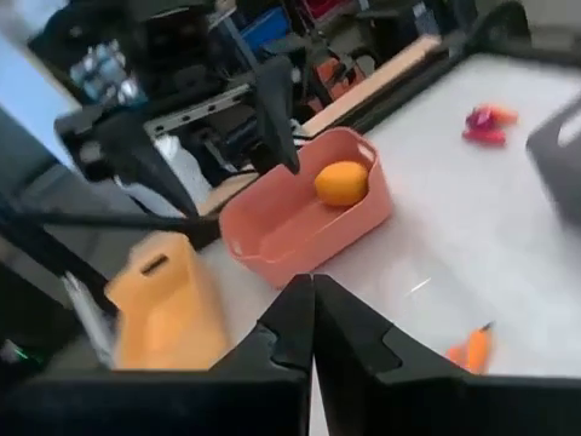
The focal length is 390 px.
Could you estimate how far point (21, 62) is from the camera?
13.895 feet

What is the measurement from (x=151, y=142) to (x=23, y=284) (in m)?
3.12

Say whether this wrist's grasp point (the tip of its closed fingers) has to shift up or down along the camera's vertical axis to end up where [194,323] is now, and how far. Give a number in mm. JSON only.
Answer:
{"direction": "down", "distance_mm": 91}

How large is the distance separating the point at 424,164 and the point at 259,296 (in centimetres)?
26.6

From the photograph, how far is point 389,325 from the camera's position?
75 mm

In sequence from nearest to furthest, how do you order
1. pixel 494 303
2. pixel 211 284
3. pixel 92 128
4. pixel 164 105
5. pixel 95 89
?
pixel 92 128 < pixel 164 105 < pixel 494 303 < pixel 211 284 < pixel 95 89

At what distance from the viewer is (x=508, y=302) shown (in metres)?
0.32

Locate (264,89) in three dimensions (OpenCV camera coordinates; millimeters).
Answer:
(-18, -88, 267)

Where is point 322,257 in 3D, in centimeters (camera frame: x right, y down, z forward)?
(3.6, 4.5, 45.4)

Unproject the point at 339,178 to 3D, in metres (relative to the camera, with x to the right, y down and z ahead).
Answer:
(0.060, -0.049, 0.491)

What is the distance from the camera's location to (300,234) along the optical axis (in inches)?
20.68

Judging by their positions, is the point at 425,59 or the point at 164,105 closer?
the point at 164,105

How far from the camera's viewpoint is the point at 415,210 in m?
0.45

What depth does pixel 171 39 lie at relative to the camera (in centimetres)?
24.5

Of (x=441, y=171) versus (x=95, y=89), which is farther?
(x=95, y=89)

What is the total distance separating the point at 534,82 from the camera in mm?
497

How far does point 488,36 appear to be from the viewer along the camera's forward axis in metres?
0.60

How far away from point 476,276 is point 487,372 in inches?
3.47

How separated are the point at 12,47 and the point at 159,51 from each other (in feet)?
17.14

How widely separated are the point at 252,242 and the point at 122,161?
0.975 ft

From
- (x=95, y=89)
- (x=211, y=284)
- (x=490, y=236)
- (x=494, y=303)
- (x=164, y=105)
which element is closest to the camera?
(x=164, y=105)

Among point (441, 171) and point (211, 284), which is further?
point (211, 284)

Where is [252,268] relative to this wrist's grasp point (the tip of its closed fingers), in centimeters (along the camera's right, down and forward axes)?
(-5.1, 3.8, 33.6)

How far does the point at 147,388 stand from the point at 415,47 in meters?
0.81

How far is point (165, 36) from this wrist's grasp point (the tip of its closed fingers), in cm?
20.4

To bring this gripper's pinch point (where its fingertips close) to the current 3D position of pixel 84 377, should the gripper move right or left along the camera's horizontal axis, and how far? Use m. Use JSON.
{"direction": "left", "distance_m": 0.025}

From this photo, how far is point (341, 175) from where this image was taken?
49.1 centimetres
